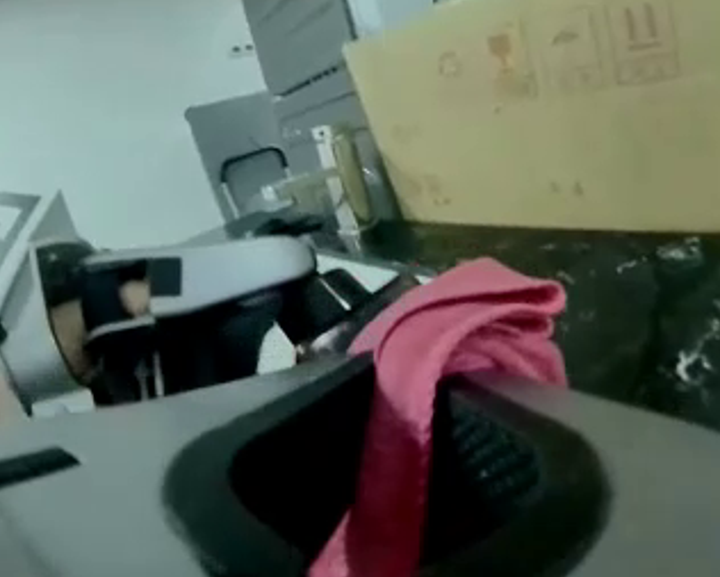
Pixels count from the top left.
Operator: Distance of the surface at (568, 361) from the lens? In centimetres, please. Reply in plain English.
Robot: From where the picture was taken, the surface at (568, 361) is about 19.7cm away.
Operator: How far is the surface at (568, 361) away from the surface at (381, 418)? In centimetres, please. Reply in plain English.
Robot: A straight line from the surface at (568, 361) to the surface at (381, 418) would be 14.9cm long.
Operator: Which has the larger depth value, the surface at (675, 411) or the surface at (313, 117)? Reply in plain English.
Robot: Comparing how far the surface at (675, 411) and the surface at (313, 117) are from the camera, the farther is the surface at (313, 117).
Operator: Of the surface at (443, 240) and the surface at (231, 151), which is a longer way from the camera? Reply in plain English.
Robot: Comparing how far the surface at (443, 240) and the surface at (231, 151) are from the camera, the farther is the surface at (231, 151).
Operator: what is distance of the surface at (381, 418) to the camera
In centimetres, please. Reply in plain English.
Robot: Seen from the camera, the surface at (381, 418) lies at a depth of 11.0cm.
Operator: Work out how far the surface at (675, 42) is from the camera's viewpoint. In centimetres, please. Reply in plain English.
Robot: Looking through the camera, the surface at (675, 42) is about 14.3cm away.
